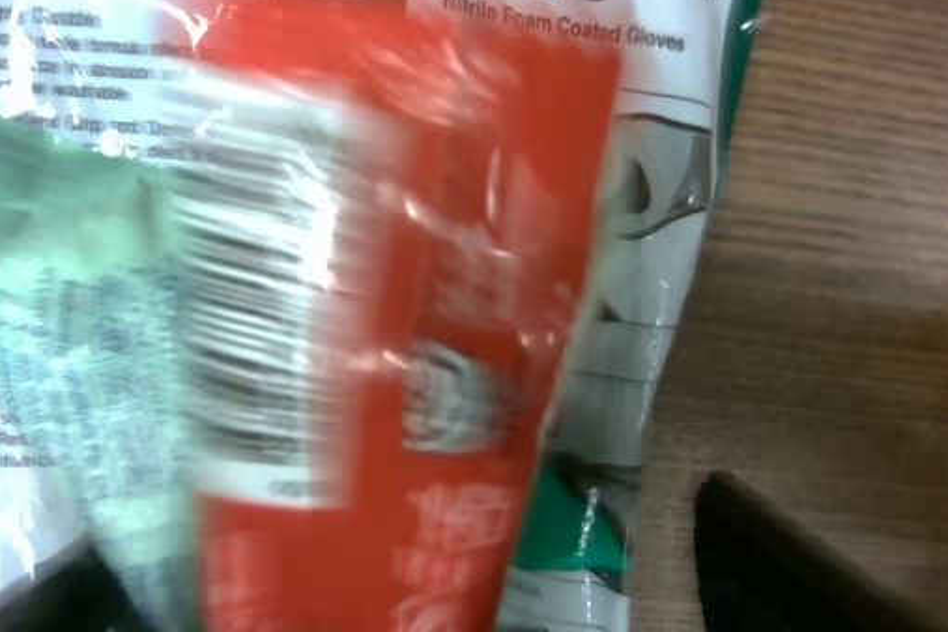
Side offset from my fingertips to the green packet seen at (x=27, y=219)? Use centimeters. Around 4.9 cm left.
